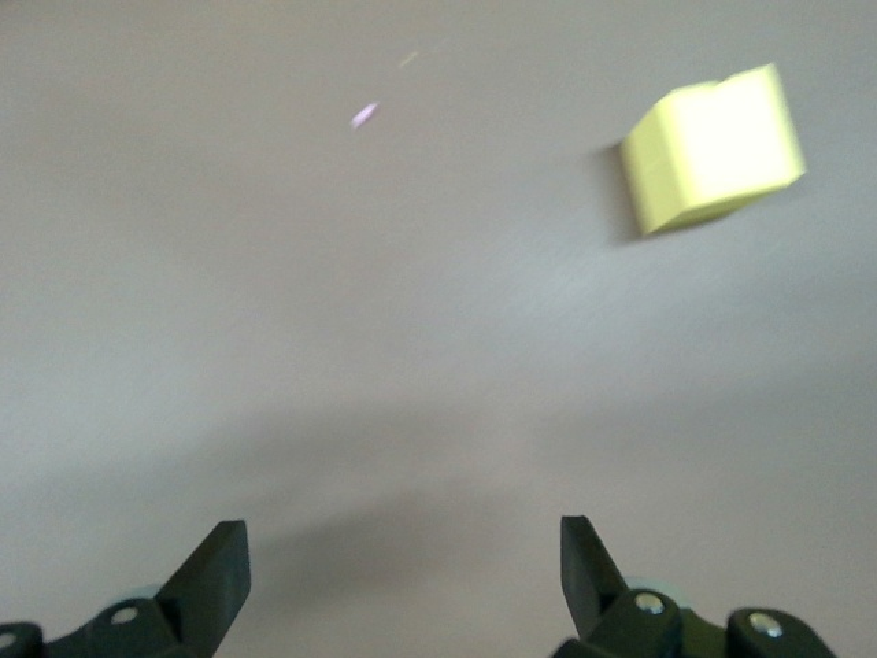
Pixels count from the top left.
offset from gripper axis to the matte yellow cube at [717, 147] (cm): 16 to the right, then 14 up
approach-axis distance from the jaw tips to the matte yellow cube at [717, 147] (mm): 138
